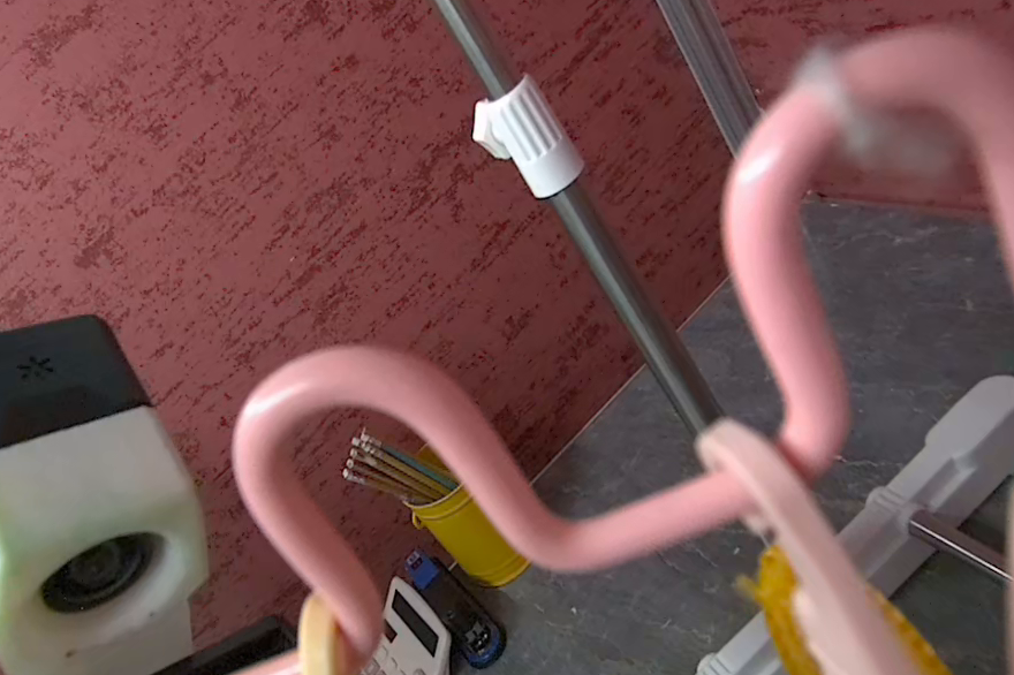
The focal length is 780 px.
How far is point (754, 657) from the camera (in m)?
0.505
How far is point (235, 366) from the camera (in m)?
0.757
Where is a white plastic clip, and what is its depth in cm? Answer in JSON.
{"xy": [519, 128], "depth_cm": 36.5}
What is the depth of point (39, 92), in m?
0.651
